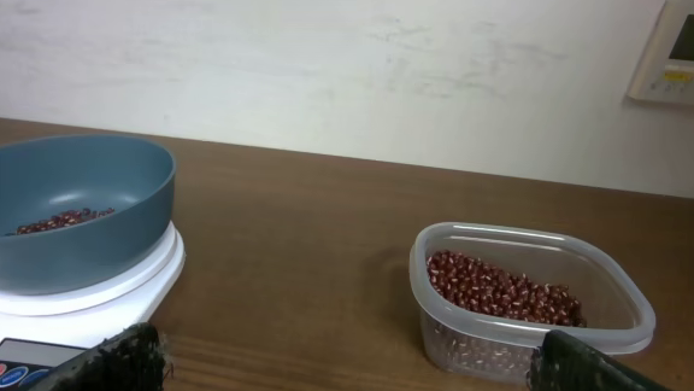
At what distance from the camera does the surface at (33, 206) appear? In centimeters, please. The surface at (33, 206) sits about 34.8 cm away.
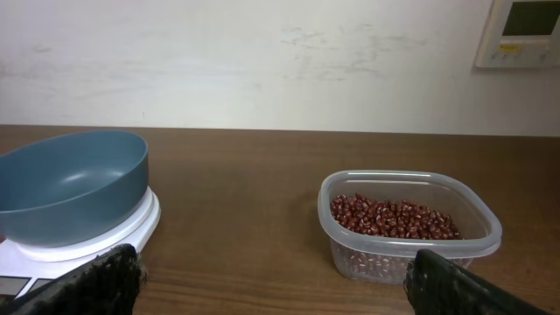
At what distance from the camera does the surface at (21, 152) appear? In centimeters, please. The surface at (21, 152) sits about 33.3 cm away.
